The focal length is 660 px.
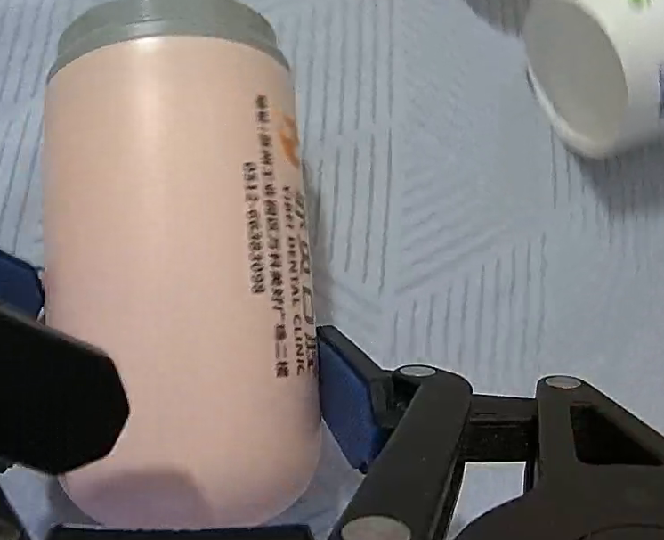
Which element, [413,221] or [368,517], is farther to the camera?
[413,221]

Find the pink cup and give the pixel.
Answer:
(178, 251)

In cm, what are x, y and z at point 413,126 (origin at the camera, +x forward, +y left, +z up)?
(20.8, -2.7, 4.5)

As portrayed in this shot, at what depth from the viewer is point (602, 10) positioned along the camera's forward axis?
175 mm

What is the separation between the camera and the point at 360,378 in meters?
0.112

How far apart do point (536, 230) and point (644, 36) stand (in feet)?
0.229

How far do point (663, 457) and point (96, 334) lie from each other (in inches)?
3.69

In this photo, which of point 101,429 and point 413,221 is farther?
point 413,221

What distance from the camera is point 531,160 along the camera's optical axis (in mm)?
214

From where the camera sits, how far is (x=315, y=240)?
193mm

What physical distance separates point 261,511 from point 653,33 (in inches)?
6.52

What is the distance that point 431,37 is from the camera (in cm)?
21.8

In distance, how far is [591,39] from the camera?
0.593 ft

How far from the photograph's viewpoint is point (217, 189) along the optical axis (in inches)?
4.64

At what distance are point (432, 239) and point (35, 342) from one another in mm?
146

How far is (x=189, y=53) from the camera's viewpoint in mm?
120

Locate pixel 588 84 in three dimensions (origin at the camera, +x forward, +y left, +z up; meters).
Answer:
(0.191, -0.083, 0.054)
